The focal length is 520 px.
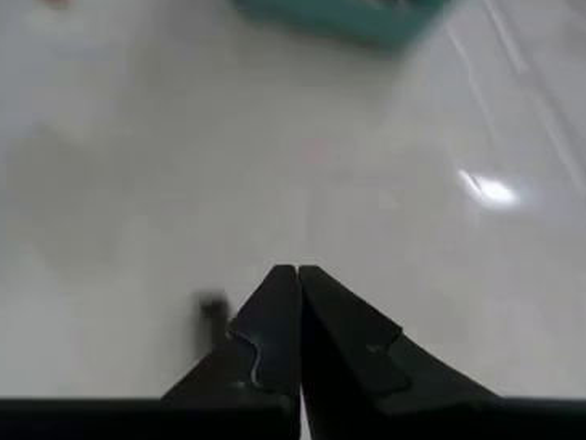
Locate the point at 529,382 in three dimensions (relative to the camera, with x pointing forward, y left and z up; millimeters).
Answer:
(251, -107, -74)

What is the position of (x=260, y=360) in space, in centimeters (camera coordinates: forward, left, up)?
(6.7, 0.4, -1.8)

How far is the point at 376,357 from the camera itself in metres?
0.069

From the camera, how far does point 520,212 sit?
312 millimetres

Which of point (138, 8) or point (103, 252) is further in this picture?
point (138, 8)

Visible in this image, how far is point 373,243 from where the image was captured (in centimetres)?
26.1

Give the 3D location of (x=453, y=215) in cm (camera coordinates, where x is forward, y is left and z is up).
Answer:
(29.1, -8.5, 0.2)

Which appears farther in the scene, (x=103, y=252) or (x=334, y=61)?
(x=334, y=61)

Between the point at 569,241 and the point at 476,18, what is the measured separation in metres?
0.198

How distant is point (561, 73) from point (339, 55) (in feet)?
0.640

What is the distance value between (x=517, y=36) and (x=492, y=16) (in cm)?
2.5

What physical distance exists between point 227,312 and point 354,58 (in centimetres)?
19.8

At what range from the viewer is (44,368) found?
17.6 centimetres

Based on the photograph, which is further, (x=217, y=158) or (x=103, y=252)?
(x=217, y=158)

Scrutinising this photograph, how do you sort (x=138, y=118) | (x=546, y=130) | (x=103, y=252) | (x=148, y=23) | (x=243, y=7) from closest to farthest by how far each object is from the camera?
1. (x=103, y=252)
2. (x=138, y=118)
3. (x=148, y=23)
4. (x=243, y=7)
5. (x=546, y=130)

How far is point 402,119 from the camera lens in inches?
12.55

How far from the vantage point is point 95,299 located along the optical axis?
19.5 cm

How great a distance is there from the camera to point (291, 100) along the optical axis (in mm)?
294

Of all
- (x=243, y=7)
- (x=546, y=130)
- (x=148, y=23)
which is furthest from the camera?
(x=546, y=130)

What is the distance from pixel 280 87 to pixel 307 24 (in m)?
0.066

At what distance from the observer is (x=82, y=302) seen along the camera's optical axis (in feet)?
0.634

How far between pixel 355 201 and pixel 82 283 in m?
0.139

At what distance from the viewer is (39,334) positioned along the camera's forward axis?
181 mm
